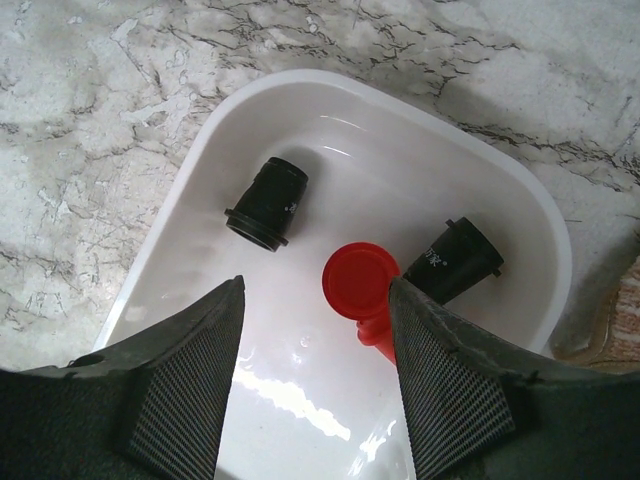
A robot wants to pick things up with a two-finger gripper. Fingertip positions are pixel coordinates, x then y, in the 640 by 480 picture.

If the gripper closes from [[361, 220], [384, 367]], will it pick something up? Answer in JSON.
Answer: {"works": true}

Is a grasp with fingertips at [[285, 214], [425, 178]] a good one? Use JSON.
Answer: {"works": false, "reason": "misses"}

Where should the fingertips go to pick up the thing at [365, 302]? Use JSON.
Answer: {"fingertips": [[307, 289], [403, 297]]}

